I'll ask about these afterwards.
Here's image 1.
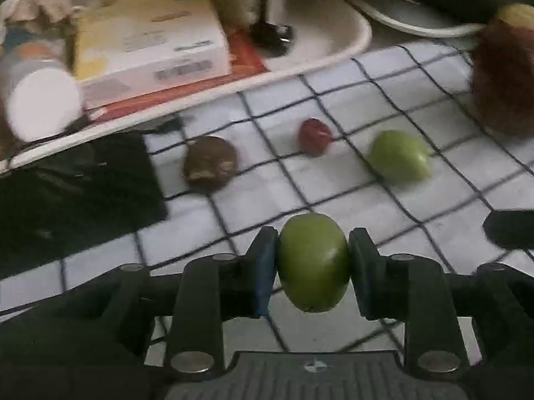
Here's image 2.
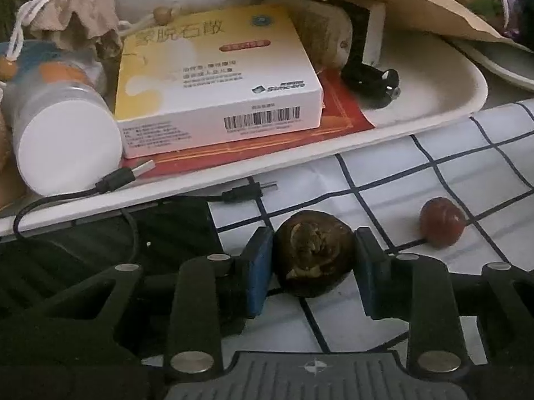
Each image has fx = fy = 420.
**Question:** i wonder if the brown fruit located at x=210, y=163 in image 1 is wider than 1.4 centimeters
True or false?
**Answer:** True

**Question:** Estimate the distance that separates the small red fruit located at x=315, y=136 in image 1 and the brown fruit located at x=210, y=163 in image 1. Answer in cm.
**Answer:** 6.4 centimeters

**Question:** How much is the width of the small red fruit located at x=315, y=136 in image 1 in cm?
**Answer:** 2.3 centimeters

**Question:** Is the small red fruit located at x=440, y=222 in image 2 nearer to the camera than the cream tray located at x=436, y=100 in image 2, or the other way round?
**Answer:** The small red fruit

